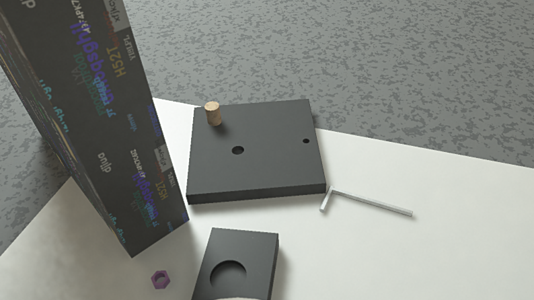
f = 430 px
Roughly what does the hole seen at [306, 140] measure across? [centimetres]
0.5 cm
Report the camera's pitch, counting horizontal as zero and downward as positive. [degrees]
45 degrees
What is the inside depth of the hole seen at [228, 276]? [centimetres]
0.4 cm
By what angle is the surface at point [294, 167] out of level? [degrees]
0 degrees
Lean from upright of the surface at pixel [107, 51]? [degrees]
0 degrees
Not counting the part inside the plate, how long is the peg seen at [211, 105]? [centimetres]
1.6 cm
